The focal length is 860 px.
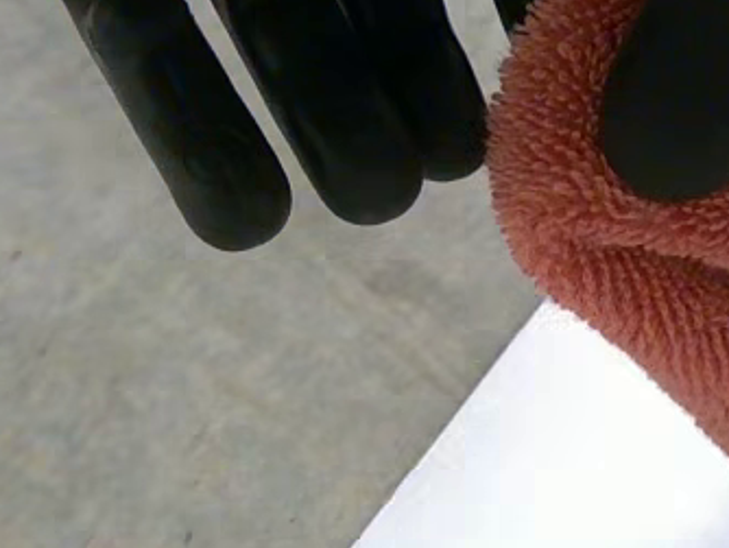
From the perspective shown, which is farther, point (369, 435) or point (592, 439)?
point (369, 435)

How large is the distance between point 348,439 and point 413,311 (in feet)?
0.361

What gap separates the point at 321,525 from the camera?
657 millimetres

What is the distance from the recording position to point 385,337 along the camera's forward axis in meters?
0.672

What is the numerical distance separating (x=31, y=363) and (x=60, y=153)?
0.471ft

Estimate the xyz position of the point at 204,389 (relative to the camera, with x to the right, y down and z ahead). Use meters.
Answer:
(-0.113, 0.082, 0.636)

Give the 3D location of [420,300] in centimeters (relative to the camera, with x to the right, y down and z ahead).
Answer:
(4.5, 2.0, 68.0)

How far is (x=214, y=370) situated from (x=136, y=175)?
0.490 ft

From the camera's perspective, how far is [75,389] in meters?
0.614

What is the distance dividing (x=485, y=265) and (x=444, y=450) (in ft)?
0.499

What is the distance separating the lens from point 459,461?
61.1cm

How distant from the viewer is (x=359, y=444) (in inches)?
26.21

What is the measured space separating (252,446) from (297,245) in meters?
0.151

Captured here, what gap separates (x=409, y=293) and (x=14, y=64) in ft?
1.063

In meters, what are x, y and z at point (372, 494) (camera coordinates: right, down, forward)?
(0.008, 0.168, 0.667)

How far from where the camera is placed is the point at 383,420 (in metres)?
0.671

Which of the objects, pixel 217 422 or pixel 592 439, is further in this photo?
pixel 217 422

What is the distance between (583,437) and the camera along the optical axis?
1.610 ft

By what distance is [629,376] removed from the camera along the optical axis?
1.630 ft

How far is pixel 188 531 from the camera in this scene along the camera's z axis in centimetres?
63.2
